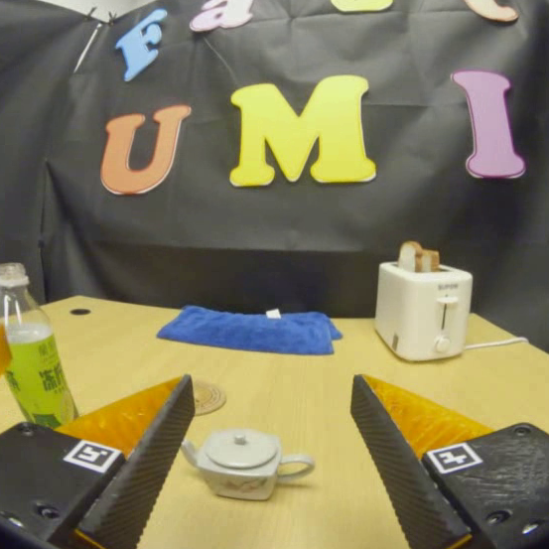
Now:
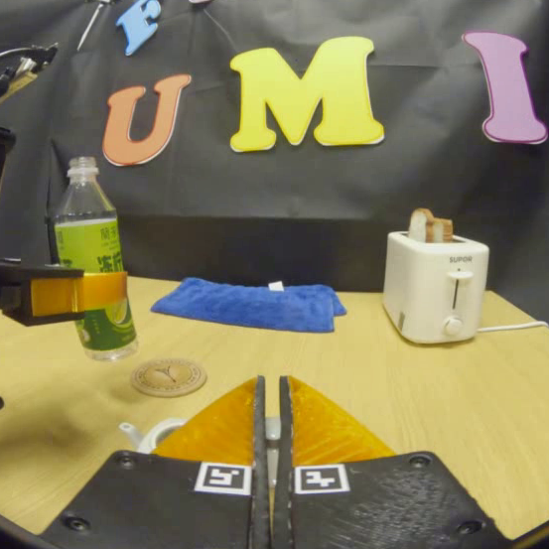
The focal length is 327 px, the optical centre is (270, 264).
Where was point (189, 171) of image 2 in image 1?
[188, 202]
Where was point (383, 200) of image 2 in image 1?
[374, 232]
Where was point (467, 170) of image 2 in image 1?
[451, 204]
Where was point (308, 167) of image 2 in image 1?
[304, 202]
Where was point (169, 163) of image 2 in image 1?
[168, 194]
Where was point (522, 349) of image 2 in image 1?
[506, 363]
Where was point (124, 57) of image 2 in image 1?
[123, 82]
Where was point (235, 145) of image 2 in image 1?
[235, 179]
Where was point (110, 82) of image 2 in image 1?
[108, 108]
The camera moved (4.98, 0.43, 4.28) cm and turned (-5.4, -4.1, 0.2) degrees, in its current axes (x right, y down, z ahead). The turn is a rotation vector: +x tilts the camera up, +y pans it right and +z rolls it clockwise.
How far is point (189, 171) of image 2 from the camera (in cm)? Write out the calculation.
In image 1: (188, 202)
Lens distortion: too large to triangulate
Depth by eye ~ 81.6 cm
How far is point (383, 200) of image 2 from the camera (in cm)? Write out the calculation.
In image 1: (374, 232)
Lens distortion: too large to triangulate
Depth by eye ~ 64.9 cm
